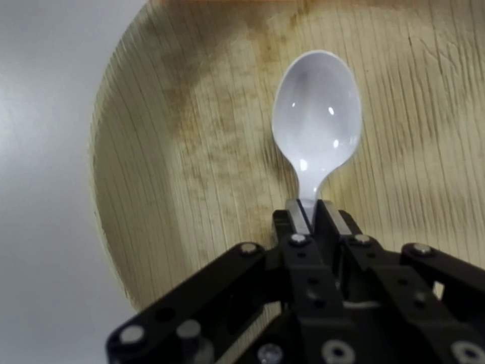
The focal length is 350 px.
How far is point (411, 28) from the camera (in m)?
0.150
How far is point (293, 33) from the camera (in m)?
0.160
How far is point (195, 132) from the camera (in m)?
0.188
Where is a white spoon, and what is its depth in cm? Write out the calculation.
Position in the image: (317, 110)
Opposite edges: (317, 50), (317, 199)
Apparent span = 199 − 50 = 149 px
Actual span ≈ 6.9 cm
Depth = focal length × actual span / apparent span = 350 × 6.9 / 149 = 16.2 cm
